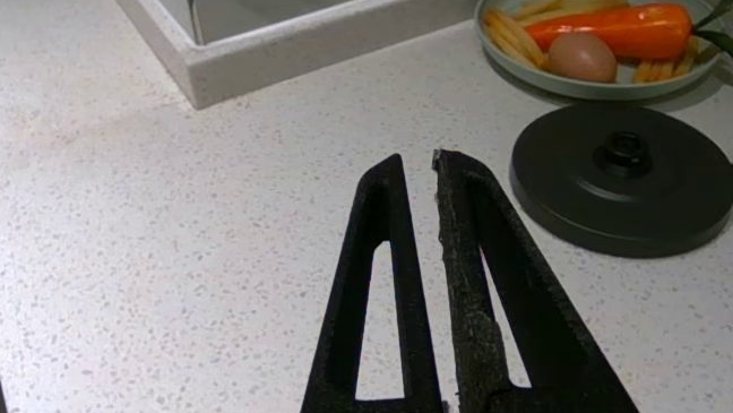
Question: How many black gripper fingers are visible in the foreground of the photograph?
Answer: Two black gripper fingers are visible.

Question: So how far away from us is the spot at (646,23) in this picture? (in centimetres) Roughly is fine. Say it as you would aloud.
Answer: Fifty-four centimetres

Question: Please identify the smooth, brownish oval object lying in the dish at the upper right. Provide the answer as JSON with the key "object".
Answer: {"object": "egg"}

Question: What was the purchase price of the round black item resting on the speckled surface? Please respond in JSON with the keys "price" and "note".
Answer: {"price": null, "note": "The purchase price cannot be determined from the photograph."}

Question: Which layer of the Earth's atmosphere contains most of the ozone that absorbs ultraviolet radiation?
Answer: Most of the ozone is contained in the stratosphere.

